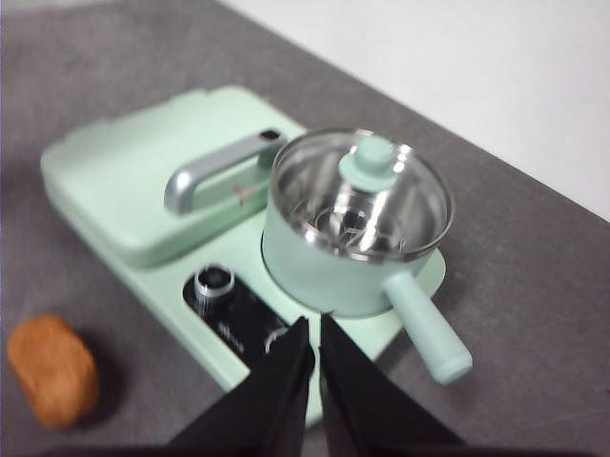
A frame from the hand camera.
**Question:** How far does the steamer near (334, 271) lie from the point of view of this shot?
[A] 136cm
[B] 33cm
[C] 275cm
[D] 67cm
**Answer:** B

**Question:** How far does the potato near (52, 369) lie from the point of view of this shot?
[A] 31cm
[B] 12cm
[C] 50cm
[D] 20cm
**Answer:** A

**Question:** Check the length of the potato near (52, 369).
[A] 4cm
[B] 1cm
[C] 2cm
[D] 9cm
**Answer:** D

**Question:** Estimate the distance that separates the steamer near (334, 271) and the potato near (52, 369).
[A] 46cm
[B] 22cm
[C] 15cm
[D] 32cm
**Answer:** B

